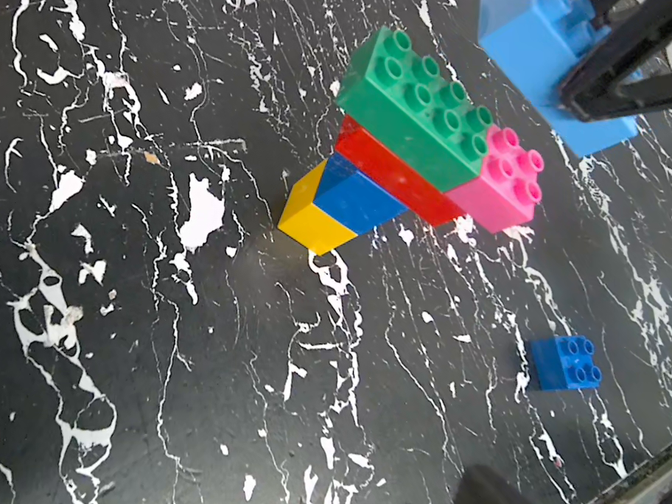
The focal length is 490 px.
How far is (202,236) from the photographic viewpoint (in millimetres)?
261

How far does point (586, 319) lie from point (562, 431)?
9.1cm

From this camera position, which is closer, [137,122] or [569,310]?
[137,122]

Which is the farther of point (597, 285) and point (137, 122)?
point (597, 285)

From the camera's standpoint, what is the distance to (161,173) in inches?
10.10

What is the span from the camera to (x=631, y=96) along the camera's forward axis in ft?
0.590

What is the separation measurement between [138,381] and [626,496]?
1.132ft

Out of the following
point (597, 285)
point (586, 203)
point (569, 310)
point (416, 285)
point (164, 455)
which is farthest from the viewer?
point (586, 203)

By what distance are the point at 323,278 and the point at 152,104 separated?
0.455 feet

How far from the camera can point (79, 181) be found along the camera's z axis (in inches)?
8.98

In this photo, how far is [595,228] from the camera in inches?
19.04

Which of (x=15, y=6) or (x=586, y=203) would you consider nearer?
(x=15, y=6)

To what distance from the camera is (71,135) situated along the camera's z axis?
0.758 feet

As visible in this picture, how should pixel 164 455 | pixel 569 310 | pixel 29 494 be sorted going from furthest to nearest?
1. pixel 569 310
2. pixel 164 455
3. pixel 29 494

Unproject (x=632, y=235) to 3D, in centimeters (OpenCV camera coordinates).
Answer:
(25.1, -1.7, 51.3)

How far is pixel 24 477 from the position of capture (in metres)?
0.186

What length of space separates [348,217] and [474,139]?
7.3 cm

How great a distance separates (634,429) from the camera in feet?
1.402

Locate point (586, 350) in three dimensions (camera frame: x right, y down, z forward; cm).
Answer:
(16.1, 6.0, 38.8)

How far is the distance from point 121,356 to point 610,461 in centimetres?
34.4

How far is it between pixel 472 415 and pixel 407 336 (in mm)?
61

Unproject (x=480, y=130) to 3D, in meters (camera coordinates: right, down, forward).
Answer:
(0.057, -0.049, 0.224)

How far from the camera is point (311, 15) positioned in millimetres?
362
